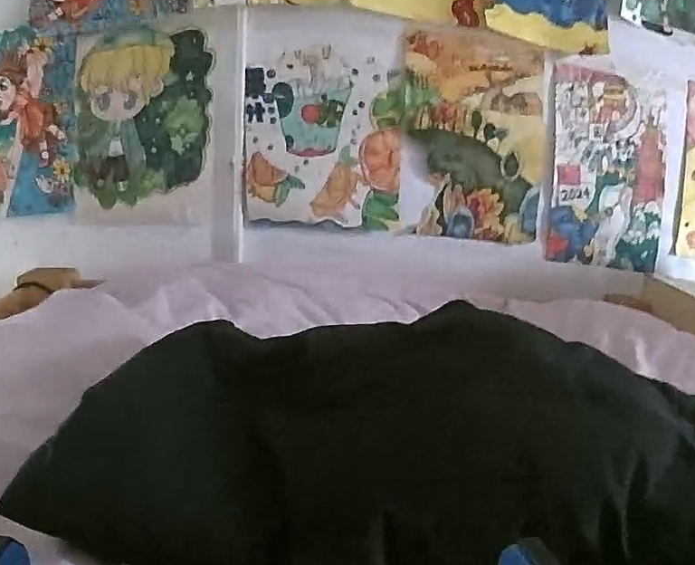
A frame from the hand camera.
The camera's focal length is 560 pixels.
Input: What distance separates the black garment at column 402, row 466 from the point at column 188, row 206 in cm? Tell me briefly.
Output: 76.7 cm or so.
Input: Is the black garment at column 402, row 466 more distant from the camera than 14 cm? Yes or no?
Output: yes
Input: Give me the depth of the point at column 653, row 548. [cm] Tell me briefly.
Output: That's 22.5 cm.
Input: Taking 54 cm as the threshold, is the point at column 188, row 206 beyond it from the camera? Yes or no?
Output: yes
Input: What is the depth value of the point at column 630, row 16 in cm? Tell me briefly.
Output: 88.6 cm.
